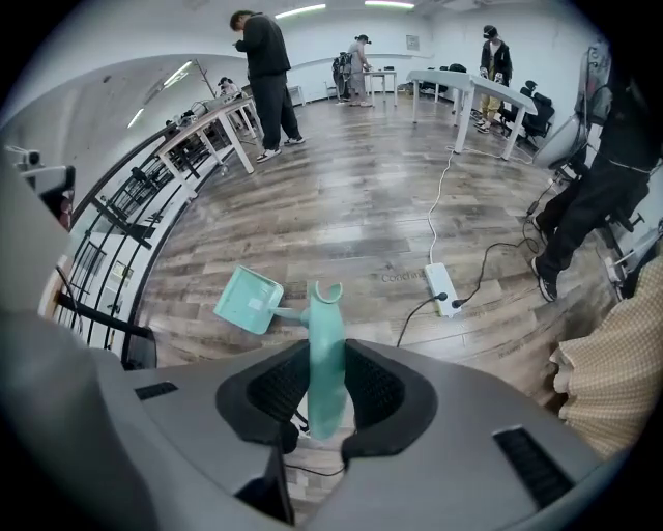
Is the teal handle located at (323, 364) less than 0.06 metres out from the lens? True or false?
false
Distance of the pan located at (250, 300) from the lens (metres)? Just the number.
0.612
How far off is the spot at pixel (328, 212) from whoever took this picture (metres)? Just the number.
0.923
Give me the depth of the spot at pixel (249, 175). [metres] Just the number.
1.468
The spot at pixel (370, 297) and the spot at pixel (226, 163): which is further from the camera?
spot at pixel (226, 163)
